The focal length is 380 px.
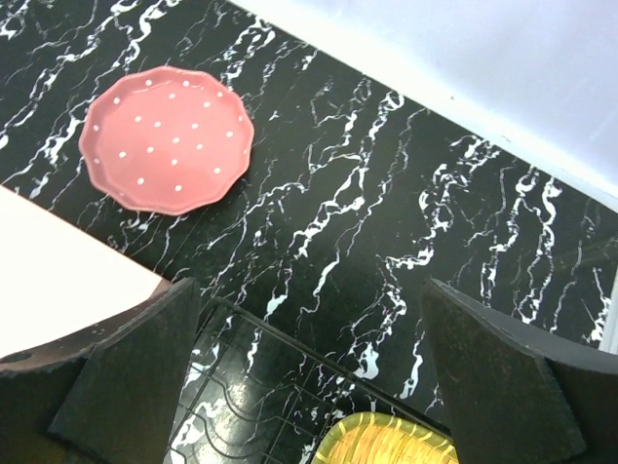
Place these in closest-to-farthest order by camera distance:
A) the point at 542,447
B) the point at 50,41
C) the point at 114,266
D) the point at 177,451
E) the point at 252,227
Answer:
the point at 542,447 → the point at 114,266 → the point at 177,451 → the point at 252,227 → the point at 50,41

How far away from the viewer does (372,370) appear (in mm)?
426

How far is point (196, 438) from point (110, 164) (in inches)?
12.53

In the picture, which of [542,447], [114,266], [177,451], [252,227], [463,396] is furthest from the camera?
[252,227]

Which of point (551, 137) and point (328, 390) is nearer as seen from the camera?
point (328, 390)

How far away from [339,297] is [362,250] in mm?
66

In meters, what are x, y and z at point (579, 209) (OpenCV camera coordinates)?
(0.380, -0.032, 0.527)

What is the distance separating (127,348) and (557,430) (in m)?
0.091

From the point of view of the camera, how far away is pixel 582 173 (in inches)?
21.20

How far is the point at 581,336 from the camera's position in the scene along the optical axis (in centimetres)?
47.1

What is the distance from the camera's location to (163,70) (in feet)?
1.566

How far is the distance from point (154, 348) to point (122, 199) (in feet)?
1.199

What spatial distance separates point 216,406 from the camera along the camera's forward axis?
0.395 metres

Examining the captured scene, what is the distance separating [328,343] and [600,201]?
0.444m

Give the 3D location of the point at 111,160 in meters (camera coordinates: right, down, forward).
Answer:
(-0.232, -0.084, 0.448)

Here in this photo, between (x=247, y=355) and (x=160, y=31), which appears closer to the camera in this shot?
(x=247, y=355)

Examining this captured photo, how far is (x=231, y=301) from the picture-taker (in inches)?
16.86

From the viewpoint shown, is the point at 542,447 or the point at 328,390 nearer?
the point at 542,447

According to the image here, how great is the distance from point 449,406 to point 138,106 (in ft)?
1.591

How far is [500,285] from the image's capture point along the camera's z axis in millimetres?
477

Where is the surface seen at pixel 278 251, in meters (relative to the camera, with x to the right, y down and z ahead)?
(-0.036, 0.024, 0.452)

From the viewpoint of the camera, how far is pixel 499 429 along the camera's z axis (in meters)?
0.086

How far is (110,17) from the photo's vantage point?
1.698 ft
